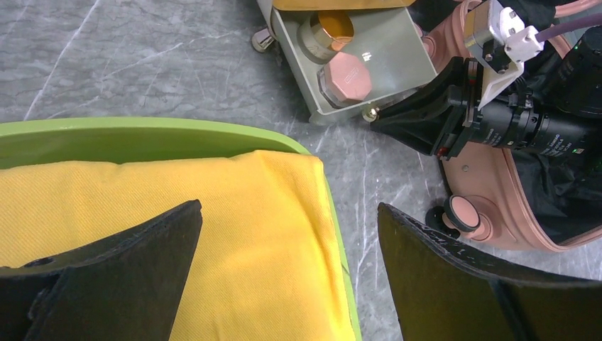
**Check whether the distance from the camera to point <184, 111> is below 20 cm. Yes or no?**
No.

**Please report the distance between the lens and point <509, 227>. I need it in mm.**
Around 404 mm.

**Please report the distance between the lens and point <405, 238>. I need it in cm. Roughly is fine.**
Around 11 cm.

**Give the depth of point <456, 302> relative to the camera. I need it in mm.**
Around 75 mm.

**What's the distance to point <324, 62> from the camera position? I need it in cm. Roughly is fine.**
Around 39 cm.

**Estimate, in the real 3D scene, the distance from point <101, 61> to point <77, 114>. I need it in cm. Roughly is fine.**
Around 6 cm.

